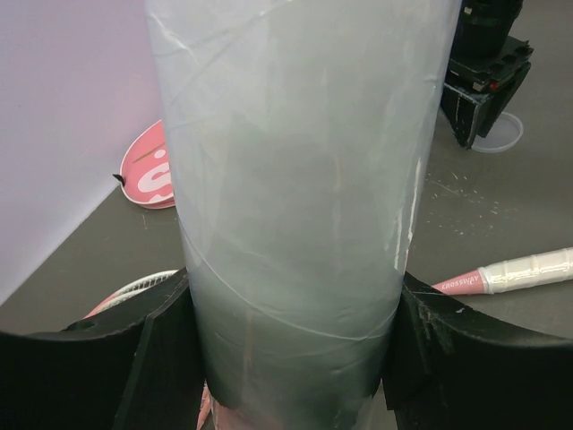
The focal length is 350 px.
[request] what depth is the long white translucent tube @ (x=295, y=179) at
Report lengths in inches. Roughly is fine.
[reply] 3 inches
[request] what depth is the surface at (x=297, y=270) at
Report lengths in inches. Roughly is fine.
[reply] 3 inches
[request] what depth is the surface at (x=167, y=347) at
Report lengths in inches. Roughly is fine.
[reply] 3 inches
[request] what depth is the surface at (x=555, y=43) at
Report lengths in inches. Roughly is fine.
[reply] 19 inches
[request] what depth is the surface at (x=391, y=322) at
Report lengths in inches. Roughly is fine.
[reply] 4 inches
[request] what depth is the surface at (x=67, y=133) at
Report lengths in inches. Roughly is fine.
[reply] 23 inches
